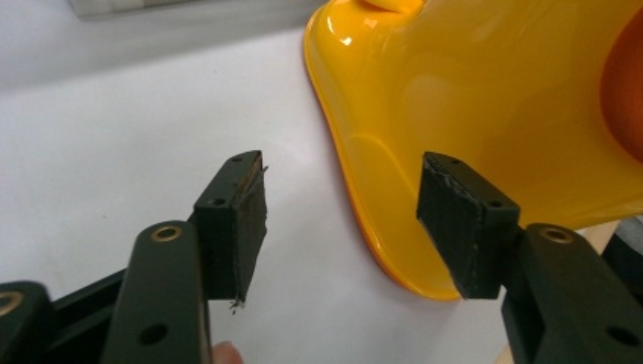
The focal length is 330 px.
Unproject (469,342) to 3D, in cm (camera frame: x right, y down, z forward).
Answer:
(6.9, 7.5, 15.3)

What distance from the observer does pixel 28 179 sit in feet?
0.43

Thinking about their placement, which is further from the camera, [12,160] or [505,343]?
[505,343]

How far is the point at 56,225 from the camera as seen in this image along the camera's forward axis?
12.5cm

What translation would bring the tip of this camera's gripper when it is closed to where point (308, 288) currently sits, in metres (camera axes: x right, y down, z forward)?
(-0.010, 0.051, 0.035)

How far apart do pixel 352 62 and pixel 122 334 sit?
6.88 inches

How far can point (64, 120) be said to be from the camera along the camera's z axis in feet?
0.48

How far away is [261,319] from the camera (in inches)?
5.14

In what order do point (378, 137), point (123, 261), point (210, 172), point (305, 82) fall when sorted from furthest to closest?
point (305, 82) → point (378, 137) → point (210, 172) → point (123, 261)

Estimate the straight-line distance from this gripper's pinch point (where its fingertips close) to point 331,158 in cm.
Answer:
7.6

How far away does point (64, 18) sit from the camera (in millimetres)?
174

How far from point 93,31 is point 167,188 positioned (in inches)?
4.16

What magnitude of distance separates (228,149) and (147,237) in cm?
9.8

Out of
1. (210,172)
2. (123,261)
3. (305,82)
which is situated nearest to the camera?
(123,261)

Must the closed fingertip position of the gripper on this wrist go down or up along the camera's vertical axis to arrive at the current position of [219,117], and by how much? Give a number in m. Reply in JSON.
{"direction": "up", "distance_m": 0.030}

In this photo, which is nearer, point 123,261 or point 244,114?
point 123,261

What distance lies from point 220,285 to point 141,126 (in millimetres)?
111

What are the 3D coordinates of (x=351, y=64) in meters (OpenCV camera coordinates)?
(0.017, -0.068, 0.190)

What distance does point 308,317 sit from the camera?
0.14 meters

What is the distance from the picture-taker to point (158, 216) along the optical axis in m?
0.14

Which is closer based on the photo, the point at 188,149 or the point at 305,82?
the point at 188,149

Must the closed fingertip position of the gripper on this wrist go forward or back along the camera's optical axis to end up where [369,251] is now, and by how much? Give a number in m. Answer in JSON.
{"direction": "forward", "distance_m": 0.052}

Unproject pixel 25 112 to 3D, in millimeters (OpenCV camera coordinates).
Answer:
(-130, -30, 143)

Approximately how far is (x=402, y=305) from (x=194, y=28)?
0.648 ft

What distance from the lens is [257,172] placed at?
9.8 centimetres

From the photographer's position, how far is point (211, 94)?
0.18 metres
